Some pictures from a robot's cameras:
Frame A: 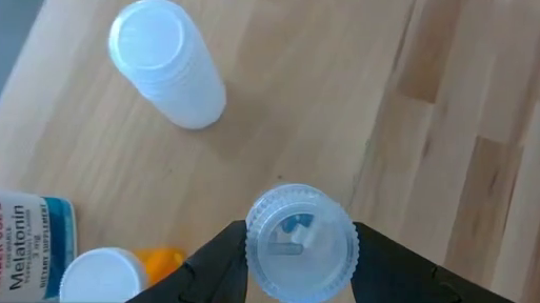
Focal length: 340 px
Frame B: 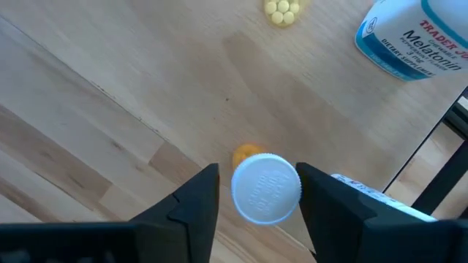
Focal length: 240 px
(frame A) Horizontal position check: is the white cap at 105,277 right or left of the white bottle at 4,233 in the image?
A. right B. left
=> A. right
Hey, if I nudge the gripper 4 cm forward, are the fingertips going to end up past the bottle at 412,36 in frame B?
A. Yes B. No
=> A. Yes
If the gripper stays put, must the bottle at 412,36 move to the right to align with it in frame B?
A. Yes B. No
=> B. No
